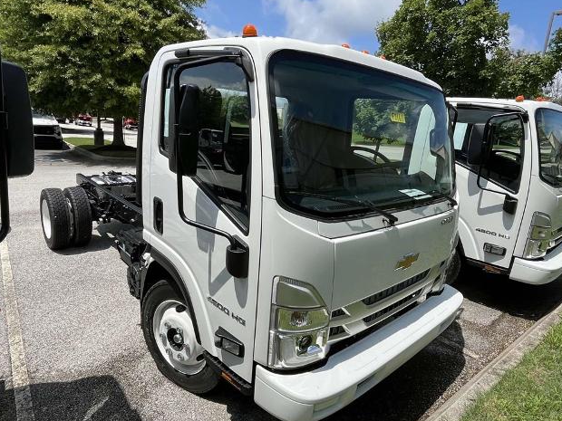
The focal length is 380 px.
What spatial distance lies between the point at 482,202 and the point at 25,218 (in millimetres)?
7087

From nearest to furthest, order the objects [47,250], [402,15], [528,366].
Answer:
[528,366] < [47,250] < [402,15]

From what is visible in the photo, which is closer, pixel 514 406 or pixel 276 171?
pixel 276 171

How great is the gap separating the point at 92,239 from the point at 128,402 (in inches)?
150

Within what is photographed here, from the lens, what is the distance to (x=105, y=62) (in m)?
11.7

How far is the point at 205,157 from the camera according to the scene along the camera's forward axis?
2318 millimetres

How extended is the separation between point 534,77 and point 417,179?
9.60 m

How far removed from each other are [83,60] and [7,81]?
480 inches

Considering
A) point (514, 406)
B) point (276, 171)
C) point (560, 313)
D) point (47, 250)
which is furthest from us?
point (47, 250)

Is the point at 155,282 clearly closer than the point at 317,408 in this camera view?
No

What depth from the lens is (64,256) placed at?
201 inches

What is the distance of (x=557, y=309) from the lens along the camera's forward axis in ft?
14.5

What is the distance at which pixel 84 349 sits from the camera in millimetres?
3242

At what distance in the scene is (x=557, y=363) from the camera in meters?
3.22

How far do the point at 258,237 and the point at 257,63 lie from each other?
876mm

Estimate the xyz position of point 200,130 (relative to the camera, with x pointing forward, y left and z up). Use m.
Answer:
(2.31, 0.49, 0.49)

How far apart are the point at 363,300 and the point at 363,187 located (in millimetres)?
674

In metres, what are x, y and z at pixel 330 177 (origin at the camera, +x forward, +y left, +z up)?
(2.16, -0.28, 0.19)

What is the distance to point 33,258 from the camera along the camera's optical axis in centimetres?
497

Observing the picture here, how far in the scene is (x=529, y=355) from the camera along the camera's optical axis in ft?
10.9

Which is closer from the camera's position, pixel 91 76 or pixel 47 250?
pixel 47 250

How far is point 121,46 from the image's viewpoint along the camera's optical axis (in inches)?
480

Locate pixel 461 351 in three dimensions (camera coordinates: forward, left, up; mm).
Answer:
(3610, -1728, -1351)
